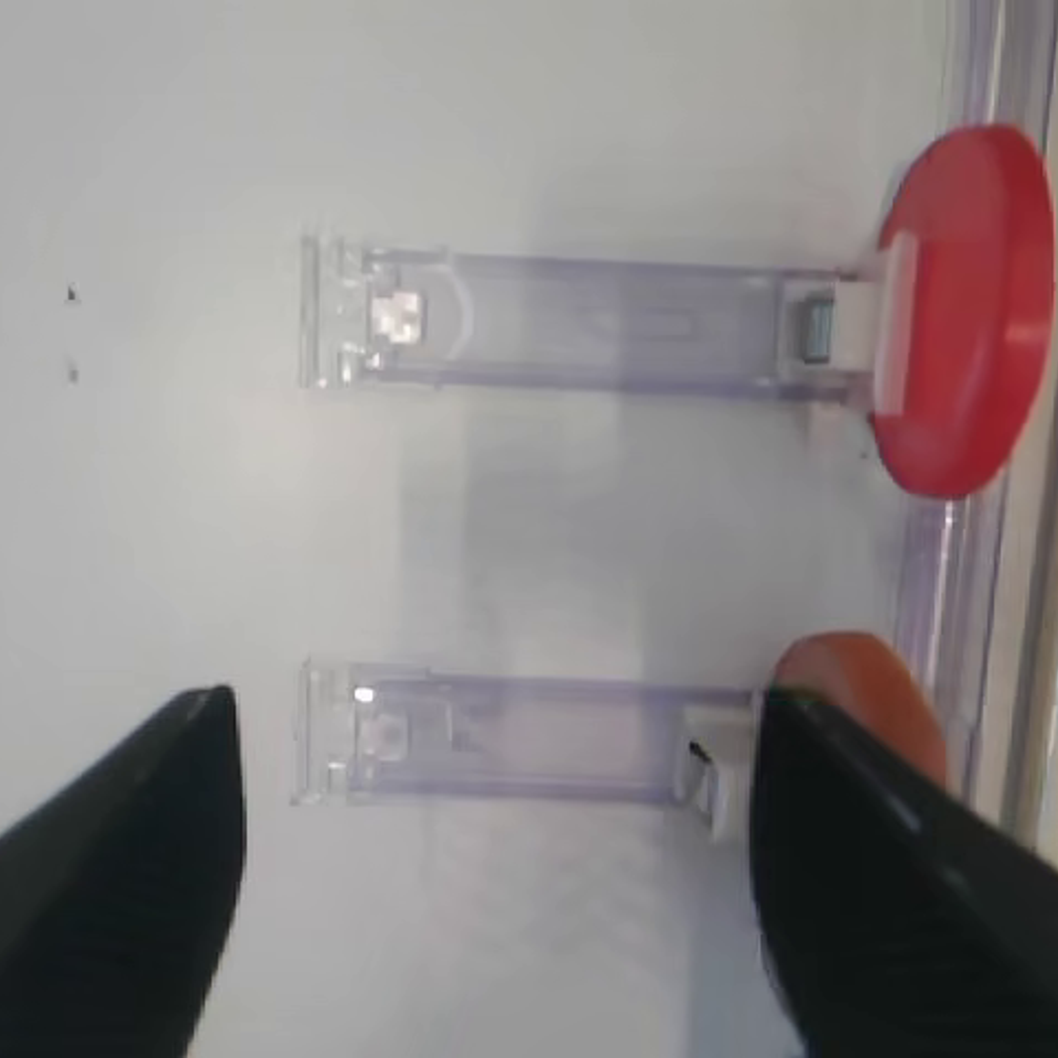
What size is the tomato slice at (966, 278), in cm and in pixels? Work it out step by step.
Physical size ≈ 7.9 cm
Edge pixels: (955, 500), (975, 125)
Size in the image = sqrt((975 - 955)^2 + (500 - 125)^2) = 376 px
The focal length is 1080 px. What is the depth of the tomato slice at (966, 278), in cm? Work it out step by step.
Depth = focal length * physical size / size in the image = 1080 * 7.9 / 376 = 22.7 cm
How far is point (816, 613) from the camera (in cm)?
30.1
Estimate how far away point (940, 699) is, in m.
0.307
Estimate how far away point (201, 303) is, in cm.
28.9
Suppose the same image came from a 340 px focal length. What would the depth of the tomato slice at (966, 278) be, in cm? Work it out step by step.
Depth = focal length * physical size / size in the image = 340 * 7.9 / 376 = 7.1 cm
